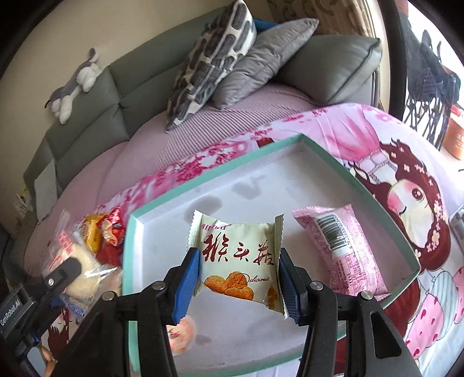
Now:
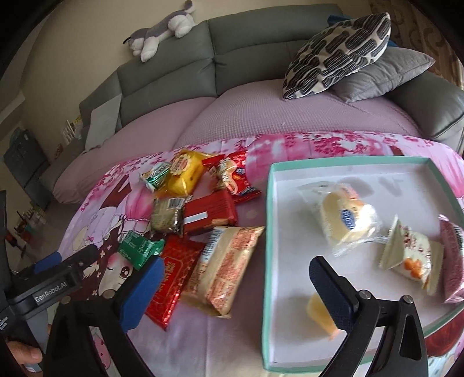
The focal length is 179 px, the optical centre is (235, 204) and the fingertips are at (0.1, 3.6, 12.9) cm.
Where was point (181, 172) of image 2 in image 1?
[86, 238]
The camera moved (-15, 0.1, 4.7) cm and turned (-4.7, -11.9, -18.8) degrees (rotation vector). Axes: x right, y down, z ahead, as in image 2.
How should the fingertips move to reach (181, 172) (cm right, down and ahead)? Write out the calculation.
In image 1: (86, 238)
Lens distortion: too large to triangulate
Depth ≈ 26.0 cm
Right of the camera ≈ -8.2 cm
Down from the camera ≈ -4.8 cm
From the fingertips = (right, down, depth) − fingertips = (-8.2, -4.8, 26.0) − (0.1, 3.6, 12.9) = (-8.3, -8.4, 13.1) cm
Between the fingers? no
